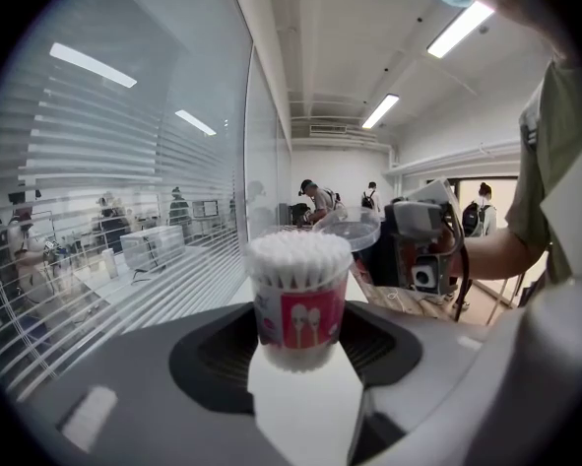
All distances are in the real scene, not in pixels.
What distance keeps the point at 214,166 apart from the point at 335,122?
13.509ft

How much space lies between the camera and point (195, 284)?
43.8cm

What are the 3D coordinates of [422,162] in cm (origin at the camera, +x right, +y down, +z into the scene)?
(278.6, -150.2, 233.5)

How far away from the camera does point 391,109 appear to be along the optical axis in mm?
2451

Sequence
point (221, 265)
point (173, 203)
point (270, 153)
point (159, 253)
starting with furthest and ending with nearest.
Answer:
point (270, 153) > point (221, 265) > point (173, 203) > point (159, 253)

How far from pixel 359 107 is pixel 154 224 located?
169.44 inches

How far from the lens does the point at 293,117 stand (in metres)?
3.130

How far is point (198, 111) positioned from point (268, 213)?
3.428 ft

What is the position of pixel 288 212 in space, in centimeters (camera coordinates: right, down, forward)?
(-6.5, -45.3, 321.4)

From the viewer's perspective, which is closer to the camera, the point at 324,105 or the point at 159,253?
the point at 159,253

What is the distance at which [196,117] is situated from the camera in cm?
38.1

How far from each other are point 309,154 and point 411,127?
117.79 inches

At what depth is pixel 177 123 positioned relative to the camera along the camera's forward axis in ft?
1.036

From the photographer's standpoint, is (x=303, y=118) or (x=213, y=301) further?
(x=303, y=118)

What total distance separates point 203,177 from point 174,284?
371 millimetres

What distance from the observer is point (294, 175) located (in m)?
4.248

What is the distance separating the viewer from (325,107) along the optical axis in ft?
9.576

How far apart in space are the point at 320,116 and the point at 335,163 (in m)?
1.446

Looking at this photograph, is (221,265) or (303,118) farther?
(303,118)

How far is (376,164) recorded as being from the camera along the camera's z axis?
156.63 inches

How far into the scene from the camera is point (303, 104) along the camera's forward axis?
281.3 centimetres

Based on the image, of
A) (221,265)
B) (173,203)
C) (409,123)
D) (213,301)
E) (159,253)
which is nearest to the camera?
(159,253)

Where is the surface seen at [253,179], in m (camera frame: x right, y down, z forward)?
(-0.252, -0.358, 0.951)
